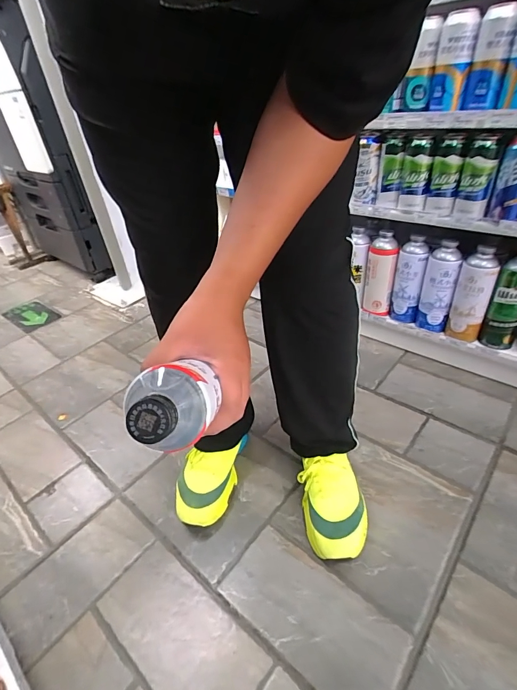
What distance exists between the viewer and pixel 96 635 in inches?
23.39

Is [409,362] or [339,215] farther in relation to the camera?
[409,362]

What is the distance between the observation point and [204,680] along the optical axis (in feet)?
1.762

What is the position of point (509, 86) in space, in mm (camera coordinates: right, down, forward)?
(475, -489, 682)

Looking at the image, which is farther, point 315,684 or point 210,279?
point 315,684

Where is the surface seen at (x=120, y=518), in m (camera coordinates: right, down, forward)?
(-0.288, 0.362, 0.754)

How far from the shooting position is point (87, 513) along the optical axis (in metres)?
0.771

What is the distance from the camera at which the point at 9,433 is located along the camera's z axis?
3.215 ft

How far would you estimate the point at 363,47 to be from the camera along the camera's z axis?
295 millimetres

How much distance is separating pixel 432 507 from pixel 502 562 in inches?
5.01

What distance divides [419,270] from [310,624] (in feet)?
2.721

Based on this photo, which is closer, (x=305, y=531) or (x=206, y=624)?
(x=206, y=624)

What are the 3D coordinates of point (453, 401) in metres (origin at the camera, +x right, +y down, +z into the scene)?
(0.492, 0.142, 0.908)

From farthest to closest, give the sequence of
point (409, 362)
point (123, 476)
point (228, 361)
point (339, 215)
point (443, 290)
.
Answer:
1. point (409, 362)
2. point (443, 290)
3. point (123, 476)
4. point (339, 215)
5. point (228, 361)

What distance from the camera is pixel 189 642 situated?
57.5cm

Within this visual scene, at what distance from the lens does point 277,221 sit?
1.232 feet

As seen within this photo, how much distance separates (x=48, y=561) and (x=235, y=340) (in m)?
0.667

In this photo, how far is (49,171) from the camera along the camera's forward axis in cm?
145.1

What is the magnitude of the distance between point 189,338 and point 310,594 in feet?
1.699

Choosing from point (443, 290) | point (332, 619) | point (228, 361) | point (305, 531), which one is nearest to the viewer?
point (228, 361)

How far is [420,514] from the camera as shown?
700 millimetres

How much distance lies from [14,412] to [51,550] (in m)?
0.495

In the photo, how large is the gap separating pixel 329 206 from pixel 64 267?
1.784 metres
